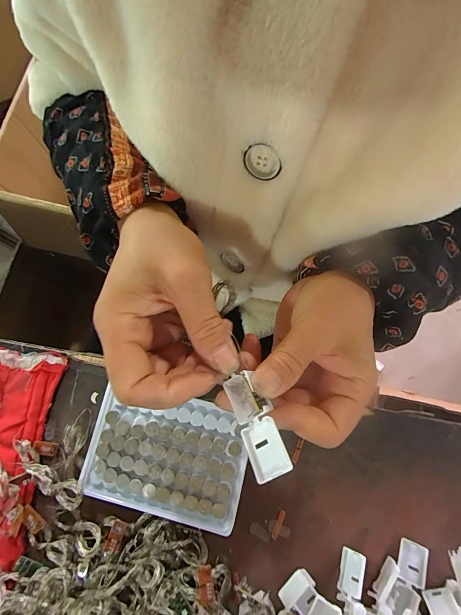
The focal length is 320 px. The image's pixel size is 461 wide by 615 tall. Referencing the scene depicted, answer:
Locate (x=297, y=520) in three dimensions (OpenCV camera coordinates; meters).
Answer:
(0.056, 0.177, 0.269)

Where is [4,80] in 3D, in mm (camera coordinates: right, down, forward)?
(-861, -863, 1235)

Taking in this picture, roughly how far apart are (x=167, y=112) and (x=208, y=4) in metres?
0.050

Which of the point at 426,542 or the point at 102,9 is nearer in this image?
the point at 102,9

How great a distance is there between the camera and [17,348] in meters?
0.308

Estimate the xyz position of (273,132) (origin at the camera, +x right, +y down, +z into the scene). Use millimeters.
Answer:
(24, -98, 181)

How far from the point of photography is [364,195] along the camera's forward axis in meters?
0.195

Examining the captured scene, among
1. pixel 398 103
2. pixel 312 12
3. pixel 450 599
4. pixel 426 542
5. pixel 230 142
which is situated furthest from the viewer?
pixel 426 542

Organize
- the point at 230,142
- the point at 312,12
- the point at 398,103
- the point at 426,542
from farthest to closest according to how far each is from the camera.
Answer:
the point at 426,542, the point at 230,142, the point at 398,103, the point at 312,12

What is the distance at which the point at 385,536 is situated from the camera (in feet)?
0.864

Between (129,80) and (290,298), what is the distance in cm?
17.4

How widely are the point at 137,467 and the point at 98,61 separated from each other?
0.290m

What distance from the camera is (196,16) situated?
0.148 meters

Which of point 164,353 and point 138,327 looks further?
point 164,353

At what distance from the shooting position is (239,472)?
10.41 inches

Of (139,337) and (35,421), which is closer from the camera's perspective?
(139,337)

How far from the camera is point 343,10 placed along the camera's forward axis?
130 millimetres

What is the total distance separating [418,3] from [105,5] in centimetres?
15.6

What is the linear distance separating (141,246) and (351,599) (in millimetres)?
292

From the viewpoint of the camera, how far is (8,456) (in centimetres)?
28.2

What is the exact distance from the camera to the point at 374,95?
0.553ft

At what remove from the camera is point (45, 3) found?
208 millimetres

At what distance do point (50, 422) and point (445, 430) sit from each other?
1.133 ft
